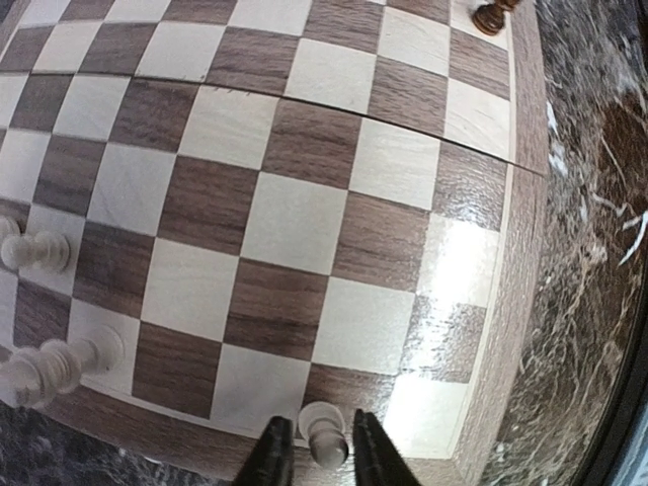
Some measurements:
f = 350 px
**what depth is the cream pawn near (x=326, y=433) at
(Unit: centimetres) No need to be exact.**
About 9 cm from the camera.

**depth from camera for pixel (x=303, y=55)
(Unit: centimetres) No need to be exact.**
The camera is 12 cm from pixel (x=303, y=55).

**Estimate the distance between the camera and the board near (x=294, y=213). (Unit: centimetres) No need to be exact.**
12 cm.

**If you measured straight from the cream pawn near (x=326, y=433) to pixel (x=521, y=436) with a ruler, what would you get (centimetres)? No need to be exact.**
About 12 cm.

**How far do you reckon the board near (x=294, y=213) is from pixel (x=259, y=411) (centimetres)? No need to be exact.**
Close to 7 cm.

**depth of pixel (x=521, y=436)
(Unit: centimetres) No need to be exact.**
The depth is 14 cm.

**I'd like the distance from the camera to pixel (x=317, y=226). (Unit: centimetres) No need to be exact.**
Roughly 12 cm.

